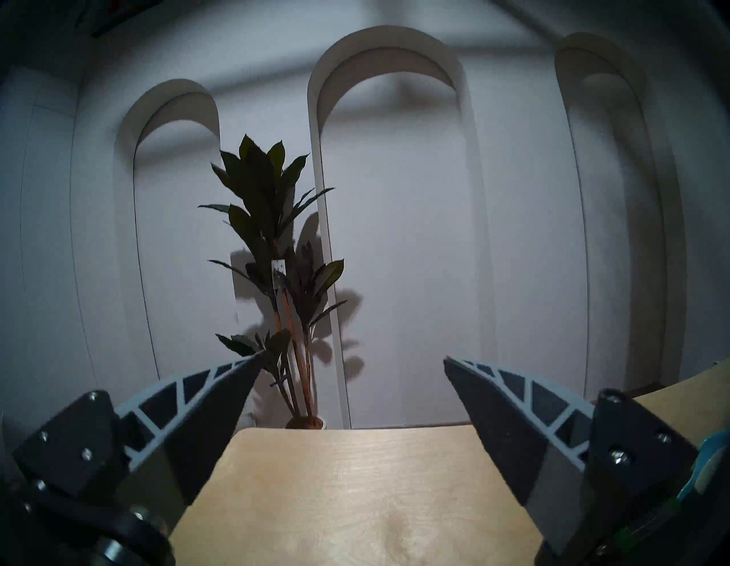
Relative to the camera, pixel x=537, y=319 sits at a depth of 1.29 meters.
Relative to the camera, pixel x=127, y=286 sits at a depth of 1.55 meters.
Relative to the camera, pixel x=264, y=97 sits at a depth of 1.31 meters.
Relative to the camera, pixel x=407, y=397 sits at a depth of 1.58 meters.
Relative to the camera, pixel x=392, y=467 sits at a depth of 0.32 meters.
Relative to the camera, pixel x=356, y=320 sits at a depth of 1.57 meters.
